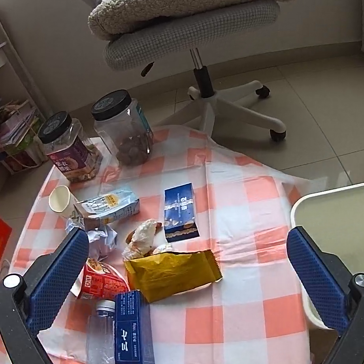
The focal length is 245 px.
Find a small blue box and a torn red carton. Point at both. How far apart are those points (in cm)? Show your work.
Small blue box: at (181, 213), depth ≈ 41.7 cm
Torn red carton: at (98, 284), depth ≈ 30.9 cm
Gap across the image ≈ 15.0 cm
Depth gap = 41.7 - 30.9 = 10.8 cm
Straight-line distance = √(gap across the image² + depth gap²) = √(15.0² + 10.8²) = 18.5 cm
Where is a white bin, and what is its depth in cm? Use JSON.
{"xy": [363, 249], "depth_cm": 42.7}
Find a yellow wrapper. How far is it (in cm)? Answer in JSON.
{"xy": [173, 274], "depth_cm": 31.6}
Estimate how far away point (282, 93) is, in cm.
106.2
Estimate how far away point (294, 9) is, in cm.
104.5
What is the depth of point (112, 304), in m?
0.31
